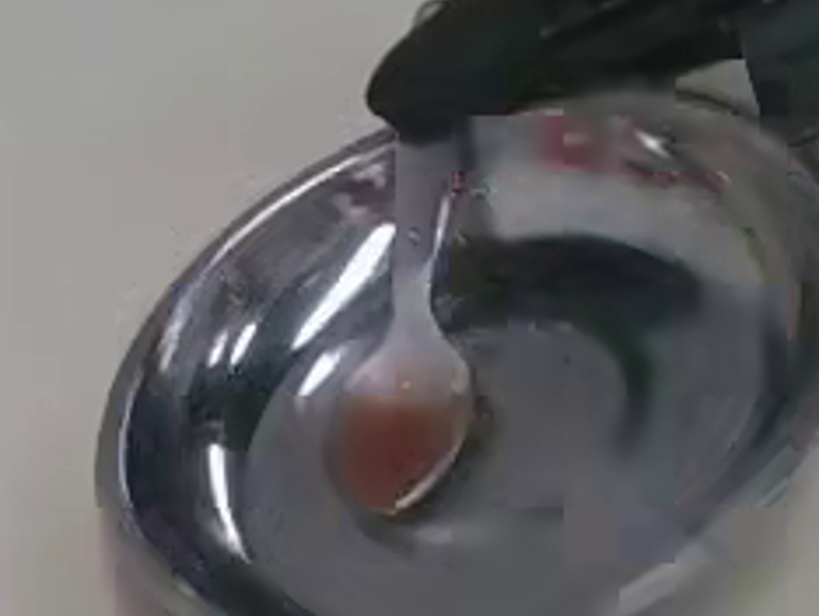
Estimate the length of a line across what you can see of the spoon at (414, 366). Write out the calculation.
Actual size ~ 7.9 cm
Edges: (382, 511), (466, 135)
Size in the image = sqrt((466 - 382)**2 + (511 - 135)**2) = 385 px
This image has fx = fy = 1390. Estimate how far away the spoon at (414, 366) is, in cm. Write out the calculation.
Distance = focal length * actual size / size in the image = 1390 * 7.9 / 385 = 28.5 cm
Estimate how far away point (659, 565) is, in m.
0.217
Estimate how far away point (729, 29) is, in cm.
25.4
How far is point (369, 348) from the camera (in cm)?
28.6
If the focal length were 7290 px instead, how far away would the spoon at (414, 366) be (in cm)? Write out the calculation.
Distance = focal length * actual size / size in the image = 7290 * 7.9 / 385 = 149.6 cm
